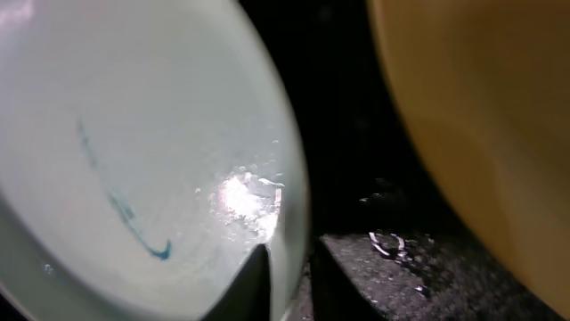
Move the end effector until it points at the blue squiggle at pixel [121, 206] — how far in each direction, sideways and vertical, in cm? A rough figure will do. Return JSON. Positive means right and down.
Answer: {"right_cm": -7, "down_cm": 0}
How far does the hand need to go straight ahead to be even with the blue squiggle at pixel [121, 206], in cm? A rough figure will do. Return JSON.
Answer: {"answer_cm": 3}
